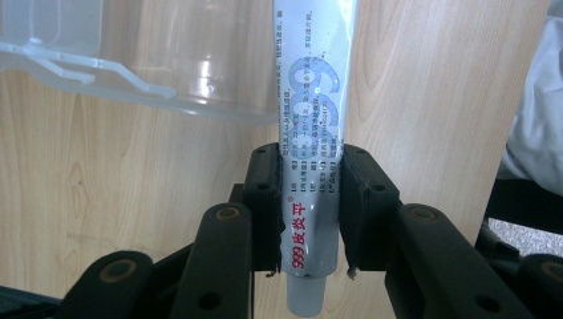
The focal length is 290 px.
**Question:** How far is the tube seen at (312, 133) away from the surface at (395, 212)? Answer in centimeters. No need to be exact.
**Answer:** The vector from the tube seen at (312, 133) to the surface at (395, 212) has a length of 3 centimeters.

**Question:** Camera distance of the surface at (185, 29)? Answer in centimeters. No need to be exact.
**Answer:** The photo places the surface at (185, 29) at a depth of 26 centimeters.

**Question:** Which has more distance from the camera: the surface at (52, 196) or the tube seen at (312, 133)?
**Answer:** In terms of distance to the camera, between the tube seen at (312, 133) and the surface at (52, 196) the larger belongs to the surface at (52, 196).

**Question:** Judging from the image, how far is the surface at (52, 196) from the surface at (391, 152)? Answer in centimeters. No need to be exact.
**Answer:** The segment joining the surface at (52, 196) and the surface at (391, 152) has a length of 36 centimeters.

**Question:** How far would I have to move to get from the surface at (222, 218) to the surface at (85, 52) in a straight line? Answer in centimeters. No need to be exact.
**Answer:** The Euclidean distance from the surface at (222, 218) to the surface at (85, 52) measures 29 centimeters.

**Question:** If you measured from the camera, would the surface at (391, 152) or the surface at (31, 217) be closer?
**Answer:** Of the surface at (391, 152) and the surface at (31, 217), the camera is closer to the surface at (391, 152).

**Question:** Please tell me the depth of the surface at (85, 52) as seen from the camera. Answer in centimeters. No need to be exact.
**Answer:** Along the camera's viewing axis, the surface at (85, 52) is 28 centimeters out.

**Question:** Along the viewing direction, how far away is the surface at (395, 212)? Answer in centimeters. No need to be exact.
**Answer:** The z-distance from the camera to the surface at (395, 212) is 8 centimeters.

